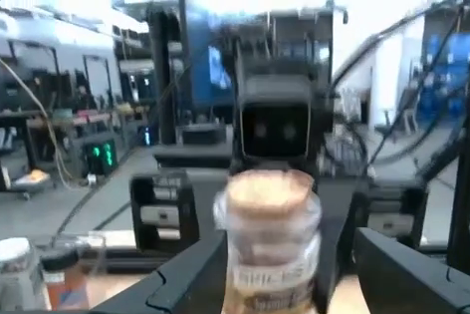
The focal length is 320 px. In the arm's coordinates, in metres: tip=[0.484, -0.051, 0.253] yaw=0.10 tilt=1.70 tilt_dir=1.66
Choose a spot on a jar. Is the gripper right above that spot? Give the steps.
Jar: at (269, 248)
Going straight down, the gripper lands at: (288, 252)
Offset right in the image ~ -0.007 m
Offset up in the image ~ 0.002 m
Image right, in the arm's axes = (cos(yaw), sin(yaw)) = (cos(0.10), sin(0.10)) = (0.995, 0.100)
Image up, in the arm's axes = (-sin(yaw), cos(yaw)) = (-0.100, 0.995)
Move = offset right * image right + offset up * image up = -0.007 * (0.995, 0.100) + 0.002 * (-0.100, 0.995) = (-0.007, 0.001) m
Target = tip + move = (0.484, -0.051) + (-0.007, 0.001) = (0.477, -0.050) m
Distance to move = sqrt((-0.007)**2 + 0.001**2) = 0.007 m
Lined up (within 0.02 m)? 0.007 < 0.02, so yes
